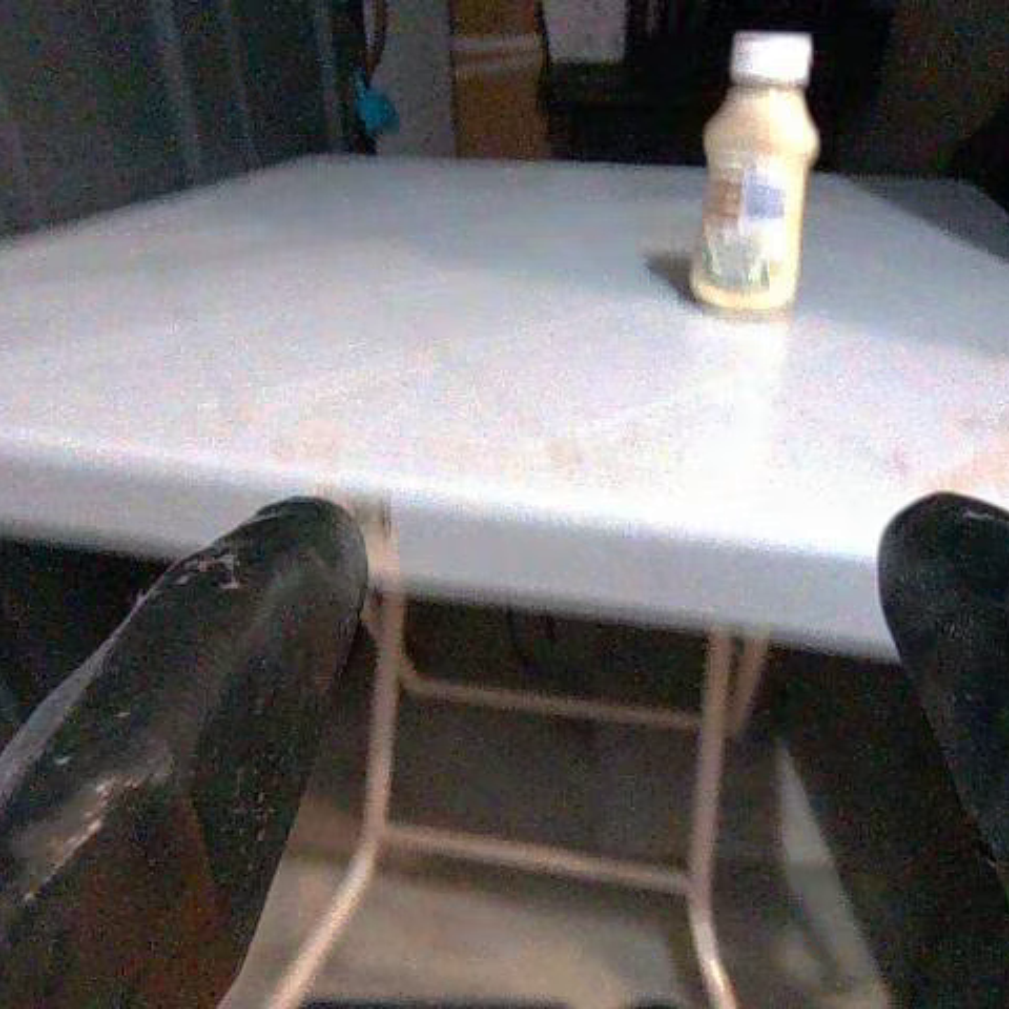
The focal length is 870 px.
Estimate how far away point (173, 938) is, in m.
0.062
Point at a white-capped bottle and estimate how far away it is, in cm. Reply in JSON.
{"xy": [762, 141], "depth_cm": 42.8}
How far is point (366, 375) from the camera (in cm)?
37.3
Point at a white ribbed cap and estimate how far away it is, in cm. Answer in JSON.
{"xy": [766, 57], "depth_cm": 41.6}
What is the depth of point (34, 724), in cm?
6.2
